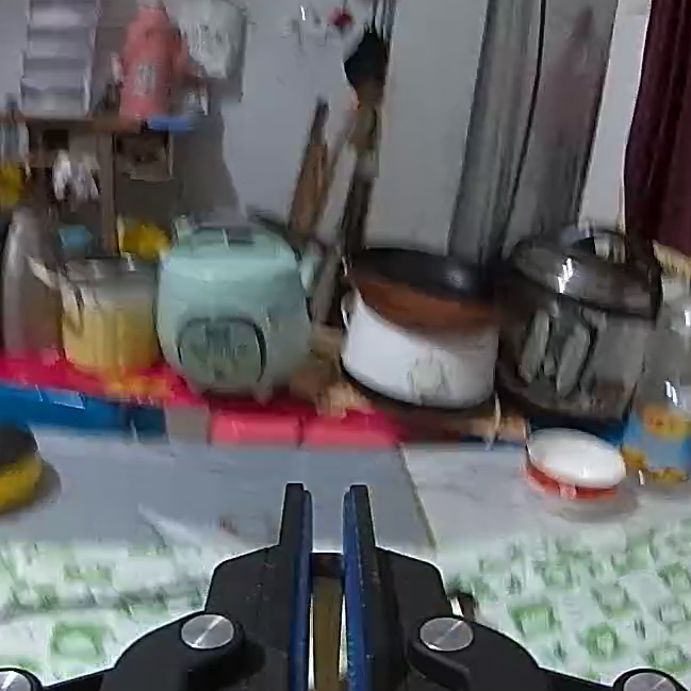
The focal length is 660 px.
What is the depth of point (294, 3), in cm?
210.4
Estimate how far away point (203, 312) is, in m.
0.82
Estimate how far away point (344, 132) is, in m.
2.27
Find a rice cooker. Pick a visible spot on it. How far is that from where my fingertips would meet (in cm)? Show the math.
Where the fingertips would meet: at (326, 511), depth ≈ 13.1 cm
Rice cooker: at (231, 300), depth ≈ 81.6 cm
Ahead = object depth - fingertip depth = 81.6 - 13.1 = 68.5 cm
Right of the fingertips ≈ -12.0 cm
Down from the fingertips ≈ -8.5 cm
Distance = √(ahead² + right² + down²) = √(68.5² + (-12.0)² + (-8.5)²) = 70.1 cm
